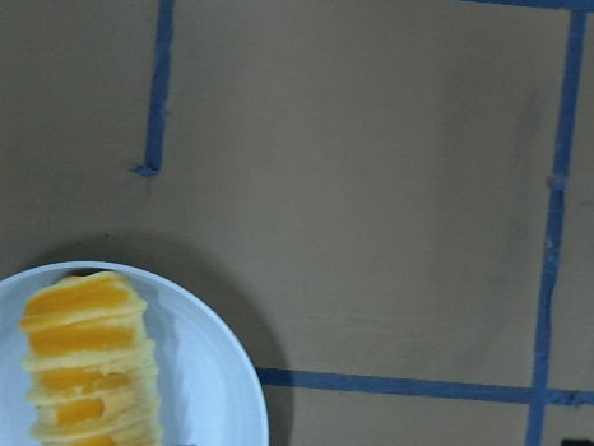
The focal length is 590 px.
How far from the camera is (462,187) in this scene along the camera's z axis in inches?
13.85

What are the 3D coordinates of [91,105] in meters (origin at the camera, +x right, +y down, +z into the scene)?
(-0.121, -0.069, 0.357)

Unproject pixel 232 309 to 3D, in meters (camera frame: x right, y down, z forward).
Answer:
(-0.038, 0.052, 0.356)

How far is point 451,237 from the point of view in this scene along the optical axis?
1.156ft

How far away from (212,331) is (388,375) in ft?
0.358

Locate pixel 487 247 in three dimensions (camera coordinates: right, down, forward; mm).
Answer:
(116, 15, 352)

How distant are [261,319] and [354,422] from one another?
0.279 ft

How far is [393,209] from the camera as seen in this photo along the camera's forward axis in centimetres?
35.3

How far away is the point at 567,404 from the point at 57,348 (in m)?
0.297

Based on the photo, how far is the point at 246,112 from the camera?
35.5 cm

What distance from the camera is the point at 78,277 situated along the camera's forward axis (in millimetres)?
330

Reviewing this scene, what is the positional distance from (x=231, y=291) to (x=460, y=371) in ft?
0.486

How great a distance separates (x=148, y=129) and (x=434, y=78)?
0.173m

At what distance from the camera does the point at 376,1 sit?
0.352 metres

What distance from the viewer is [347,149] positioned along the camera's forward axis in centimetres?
35.3

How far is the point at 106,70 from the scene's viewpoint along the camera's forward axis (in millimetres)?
357

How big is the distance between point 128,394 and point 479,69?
10.79 inches

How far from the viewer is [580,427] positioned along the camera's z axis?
0.351 m
